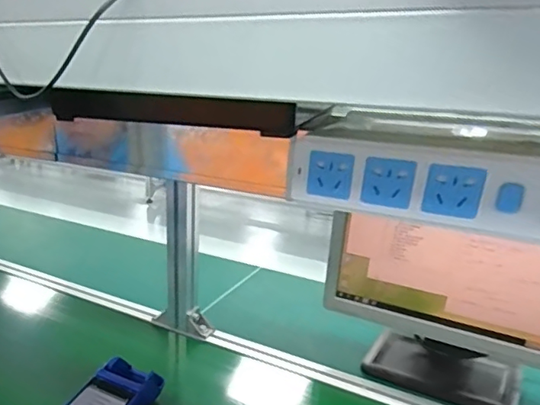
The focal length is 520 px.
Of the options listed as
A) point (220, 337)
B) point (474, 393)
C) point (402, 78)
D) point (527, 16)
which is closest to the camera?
point (527, 16)

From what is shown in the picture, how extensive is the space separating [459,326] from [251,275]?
44.5cm

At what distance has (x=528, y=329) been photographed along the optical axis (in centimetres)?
77.6

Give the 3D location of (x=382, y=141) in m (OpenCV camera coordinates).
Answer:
(0.074, -0.038, 0.410)

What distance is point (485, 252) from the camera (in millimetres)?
774

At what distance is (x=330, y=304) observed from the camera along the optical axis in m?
0.876

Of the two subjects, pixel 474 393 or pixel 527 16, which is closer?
pixel 527 16

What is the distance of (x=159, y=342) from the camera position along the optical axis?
91.6 cm

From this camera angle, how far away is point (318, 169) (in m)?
0.432

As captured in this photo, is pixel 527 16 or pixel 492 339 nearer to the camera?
pixel 527 16

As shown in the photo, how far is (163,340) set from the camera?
0.917 meters

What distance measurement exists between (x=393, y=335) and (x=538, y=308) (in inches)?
9.20

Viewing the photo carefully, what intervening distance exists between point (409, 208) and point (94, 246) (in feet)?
3.862

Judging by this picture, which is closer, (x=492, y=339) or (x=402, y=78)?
(x=402, y=78)

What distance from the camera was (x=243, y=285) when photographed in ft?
3.582

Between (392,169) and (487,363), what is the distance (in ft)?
1.868

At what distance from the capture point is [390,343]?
91.2 centimetres

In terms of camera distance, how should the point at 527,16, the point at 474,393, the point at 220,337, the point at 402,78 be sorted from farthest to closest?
the point at 220,337 → the point at 474,393 → the point at 402,78 → the point at 527,16

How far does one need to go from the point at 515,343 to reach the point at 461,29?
2.127 feet

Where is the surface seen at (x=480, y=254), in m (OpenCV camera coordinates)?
(0.270, 0.079, 0.777)

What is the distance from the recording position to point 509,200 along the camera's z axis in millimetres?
384

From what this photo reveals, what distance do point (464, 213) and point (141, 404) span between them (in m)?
0.472

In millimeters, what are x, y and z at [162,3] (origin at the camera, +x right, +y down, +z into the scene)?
(-63, -108, 310)
